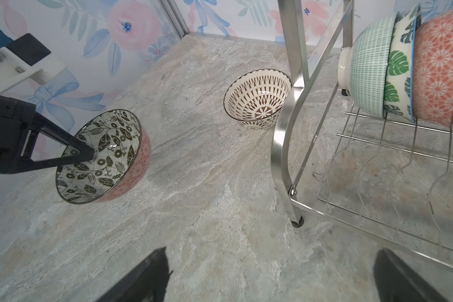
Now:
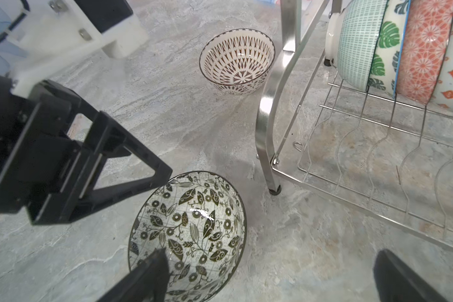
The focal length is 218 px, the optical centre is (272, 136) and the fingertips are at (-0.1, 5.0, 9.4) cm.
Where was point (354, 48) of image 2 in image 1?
[365, 78]
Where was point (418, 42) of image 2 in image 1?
[429, 67]
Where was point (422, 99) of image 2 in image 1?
[444, 122]
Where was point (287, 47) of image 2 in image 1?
[297, 83]
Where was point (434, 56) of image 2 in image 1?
[448, 79]
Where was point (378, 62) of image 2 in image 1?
[391, 89]
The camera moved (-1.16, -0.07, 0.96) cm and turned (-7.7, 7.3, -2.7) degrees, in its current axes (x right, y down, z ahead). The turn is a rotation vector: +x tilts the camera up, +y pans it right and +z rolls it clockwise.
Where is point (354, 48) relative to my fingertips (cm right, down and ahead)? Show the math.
Match in image 1: (365, 78)
Lens distortion: small
With the camera's turn undone = (365, 78) rotated by (7.7, -7.3, 2.7) degrees = (340, 53)
Disparity in x = 340 - 354 = -14 px
Pixels from centre = 340 - 272 = 68 px
Depth = (focal length * move right - pixels from centre * move ahead) / disparity = (218 * (-1.16) - 68 * 0.96) / (-14) = (-252.88 - 65.28) / (-14) = -318.16 / (-14) = 22.7 cm
Right of the camera: about 8.6 cm
Down from the camera: about -8.6 cm
Offset = (right, down, depth) - fingertips = (8.6, -8.6, 22.7) - (-0.1, 5.0, 9.4) = (8.7, -13.6, 13.3) cm
Would closing now pinch that exact spot? no
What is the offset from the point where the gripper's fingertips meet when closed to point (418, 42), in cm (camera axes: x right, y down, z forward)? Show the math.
Match in image 1: (429, 67)
Lens distortion: small
With the camera's turn undone = (429, 67) rotated by (7.7, -7.3, 2.7) degrees = (400, 47)
Disparity in x = 400 - 418 = -18 px
Pixels from centre = 400 - 272 = 128 px
Depth = (focal length * move right - pixels from centre * move ahead) / disparity = (218 * (-1.16) - 128 * 0.96) / (-18) = (-252.88 - 122.88) / (-18) = -375.76 / (-18) = 20.9 cm
Right of the camera: about 14.1 cm
Down from the camera: about -8.4 cm
Offset = (right, down, depth) - fingertips = (14.1, -8.4, 20.9) - (-0.1, 5.0, 9.4) = (14.2, -13.4, 11.5) cm
Would closing now pinch that exact spot? no
